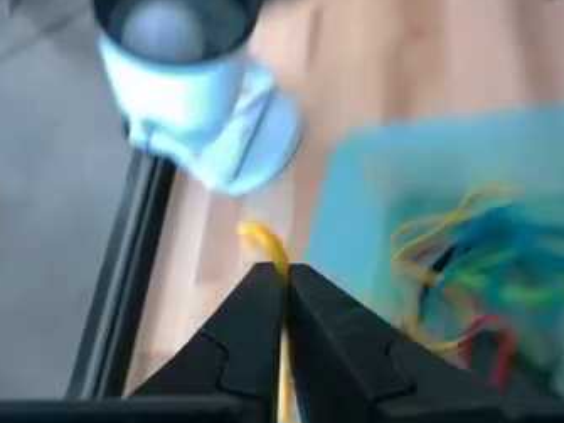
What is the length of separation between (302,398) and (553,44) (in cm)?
36.8

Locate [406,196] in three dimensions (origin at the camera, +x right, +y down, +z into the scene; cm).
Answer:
(8.3, -1.1, 37.8)

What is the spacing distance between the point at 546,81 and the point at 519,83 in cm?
1.6

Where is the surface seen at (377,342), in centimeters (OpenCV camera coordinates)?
(1.2, 1.7, 7.3)

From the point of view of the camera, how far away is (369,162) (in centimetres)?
35.5

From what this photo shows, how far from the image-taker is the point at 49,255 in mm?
2077

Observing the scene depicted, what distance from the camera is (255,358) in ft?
0.223

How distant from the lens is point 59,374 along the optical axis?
1710mm

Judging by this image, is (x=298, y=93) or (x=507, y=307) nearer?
(x=507, y=307)

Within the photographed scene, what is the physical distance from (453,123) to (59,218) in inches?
83.17

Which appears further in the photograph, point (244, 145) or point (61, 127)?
point (61, 127)

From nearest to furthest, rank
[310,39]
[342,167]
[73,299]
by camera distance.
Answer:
[342,167] < [310,39] < [73,299]

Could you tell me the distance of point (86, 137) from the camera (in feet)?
7.851

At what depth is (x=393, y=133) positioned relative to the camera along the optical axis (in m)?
0.331

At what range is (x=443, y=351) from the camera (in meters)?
0.303

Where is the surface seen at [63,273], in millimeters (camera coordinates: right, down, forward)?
(-816, 232, 1972)

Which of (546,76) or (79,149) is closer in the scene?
(546,76)

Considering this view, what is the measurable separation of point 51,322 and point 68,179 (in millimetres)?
686

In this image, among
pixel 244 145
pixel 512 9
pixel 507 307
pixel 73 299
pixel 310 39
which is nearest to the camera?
pixel 507 307

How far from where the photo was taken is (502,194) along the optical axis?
0.344 meters

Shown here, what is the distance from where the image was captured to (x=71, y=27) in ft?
10.362

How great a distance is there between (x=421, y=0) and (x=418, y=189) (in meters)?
0.192

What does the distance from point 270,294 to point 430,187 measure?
0.969 ft
